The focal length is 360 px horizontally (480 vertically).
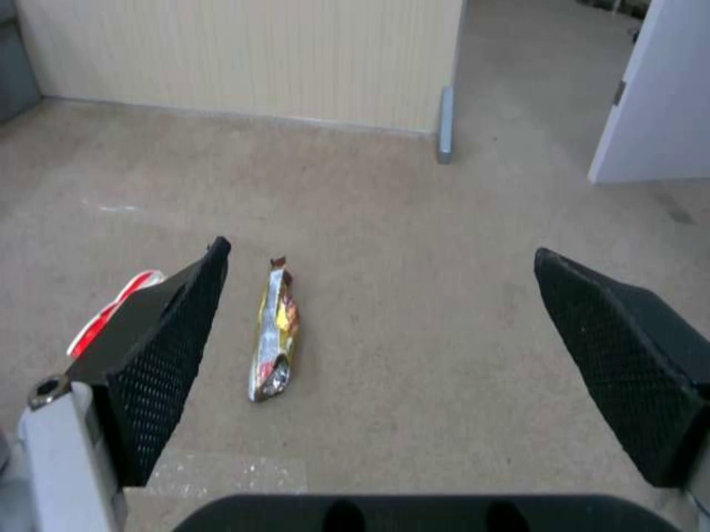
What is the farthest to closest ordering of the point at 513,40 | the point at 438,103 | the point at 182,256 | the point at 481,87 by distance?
1. the point at 513,40
2. the point at 481,87
3. the point at 438,103
4. the point at 182,256

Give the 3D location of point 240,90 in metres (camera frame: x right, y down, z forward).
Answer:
(-0.344, -0.396, 1.072)

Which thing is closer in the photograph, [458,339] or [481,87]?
[458,339]

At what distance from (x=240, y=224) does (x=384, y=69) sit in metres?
0.539

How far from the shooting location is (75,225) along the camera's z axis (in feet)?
2.437

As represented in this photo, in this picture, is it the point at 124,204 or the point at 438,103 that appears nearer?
the point at 124,204

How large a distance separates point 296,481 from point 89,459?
16.72 inches

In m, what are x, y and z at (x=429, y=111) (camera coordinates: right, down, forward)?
(0.213, -0.345, 1.063)

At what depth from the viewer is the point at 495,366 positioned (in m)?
0.565

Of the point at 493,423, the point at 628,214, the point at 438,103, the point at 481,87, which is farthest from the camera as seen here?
the point at 481,87

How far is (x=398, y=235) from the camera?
771 millimetres

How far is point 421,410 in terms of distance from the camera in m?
0.512

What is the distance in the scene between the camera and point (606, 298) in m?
0.089

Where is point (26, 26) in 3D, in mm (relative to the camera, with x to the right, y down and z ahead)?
(-942, -519, 1027)

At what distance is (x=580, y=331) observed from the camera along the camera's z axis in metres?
0.099

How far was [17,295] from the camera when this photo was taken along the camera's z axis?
0.615 meters

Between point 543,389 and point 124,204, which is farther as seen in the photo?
point 124,204

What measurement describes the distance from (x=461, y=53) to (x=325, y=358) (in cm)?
150.4

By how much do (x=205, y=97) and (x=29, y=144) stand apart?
1.484 ft

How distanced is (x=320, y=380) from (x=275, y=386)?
0.215 feet

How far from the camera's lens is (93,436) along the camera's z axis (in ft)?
0.217

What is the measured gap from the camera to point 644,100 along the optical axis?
0.857m

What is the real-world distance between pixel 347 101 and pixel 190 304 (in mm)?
1043
